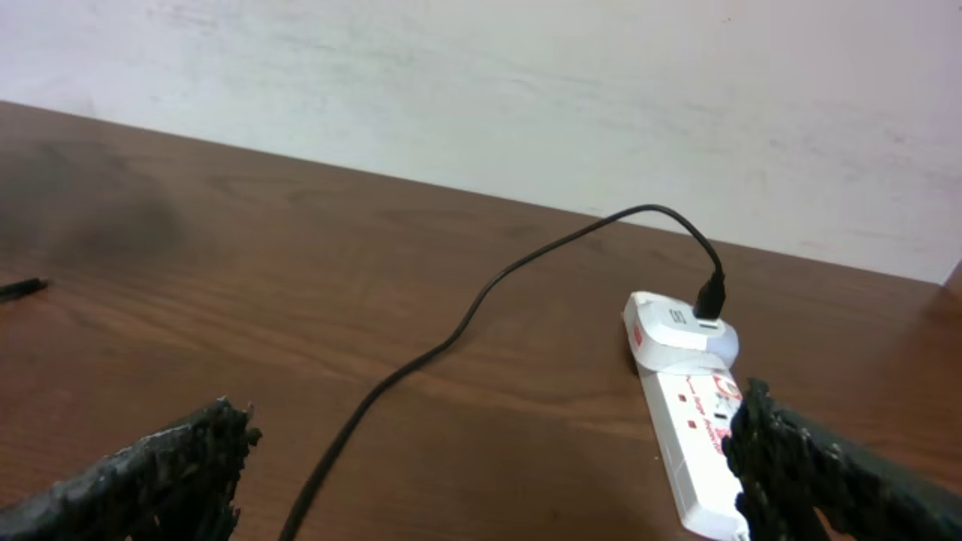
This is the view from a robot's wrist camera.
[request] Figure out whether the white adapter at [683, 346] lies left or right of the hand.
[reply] Right.
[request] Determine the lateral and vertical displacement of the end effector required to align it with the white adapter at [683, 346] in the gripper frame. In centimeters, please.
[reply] Go 13.8 centimeters right and 11.3 centimeters down.
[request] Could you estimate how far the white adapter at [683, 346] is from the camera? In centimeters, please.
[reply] That's 32.8 centimeters.
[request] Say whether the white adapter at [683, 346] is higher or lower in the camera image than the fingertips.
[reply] The white adapter at [683, 346] is higher in the camera image.
